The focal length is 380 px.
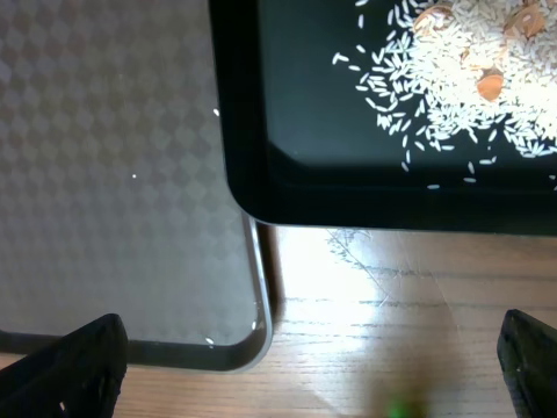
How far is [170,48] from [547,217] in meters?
0.23

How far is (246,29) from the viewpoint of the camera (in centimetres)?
20.5

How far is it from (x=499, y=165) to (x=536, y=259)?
0.203ft

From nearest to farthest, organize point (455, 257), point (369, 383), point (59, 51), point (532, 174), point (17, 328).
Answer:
point (532, 174)
point (455, 257)
point (59, 51)
point (369, 383)
point (17, 328)

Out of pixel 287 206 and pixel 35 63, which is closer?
pixel 287 206

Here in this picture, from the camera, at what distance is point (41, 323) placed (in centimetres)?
33.2

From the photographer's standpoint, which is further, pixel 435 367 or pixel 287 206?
pixel 435 367

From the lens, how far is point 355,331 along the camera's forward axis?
254 mm

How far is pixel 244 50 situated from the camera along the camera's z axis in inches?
8.15

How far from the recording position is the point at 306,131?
217mm

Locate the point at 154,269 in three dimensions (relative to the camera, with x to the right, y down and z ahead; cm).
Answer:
(-8.9, 4.4, 27.9)

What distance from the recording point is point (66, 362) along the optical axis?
0.08m

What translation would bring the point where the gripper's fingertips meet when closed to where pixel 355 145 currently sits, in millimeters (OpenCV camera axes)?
(37, -70, 117)

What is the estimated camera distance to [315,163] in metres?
0.22

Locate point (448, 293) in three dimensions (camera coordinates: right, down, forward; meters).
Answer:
(0.106, 0.052, 0.227)

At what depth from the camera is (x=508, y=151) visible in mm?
189

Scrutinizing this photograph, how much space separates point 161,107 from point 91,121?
5.4 cm

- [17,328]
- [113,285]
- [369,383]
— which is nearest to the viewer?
[369,383]

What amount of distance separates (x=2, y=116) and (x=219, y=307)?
7.86 inches

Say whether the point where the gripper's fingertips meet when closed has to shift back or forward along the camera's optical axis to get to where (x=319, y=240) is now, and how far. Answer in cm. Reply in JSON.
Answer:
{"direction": "forward", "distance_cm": 14.4}

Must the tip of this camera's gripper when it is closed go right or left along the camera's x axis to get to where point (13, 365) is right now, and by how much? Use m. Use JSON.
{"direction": "left", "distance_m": 0.055}

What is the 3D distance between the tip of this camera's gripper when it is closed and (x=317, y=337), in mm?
179

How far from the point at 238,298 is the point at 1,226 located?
0.20 metres

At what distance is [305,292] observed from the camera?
254 mm

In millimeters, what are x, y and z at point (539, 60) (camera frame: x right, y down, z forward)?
(125, -71, 171)

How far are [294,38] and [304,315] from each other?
0.575 ft

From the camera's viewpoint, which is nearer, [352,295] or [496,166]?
[496,166]
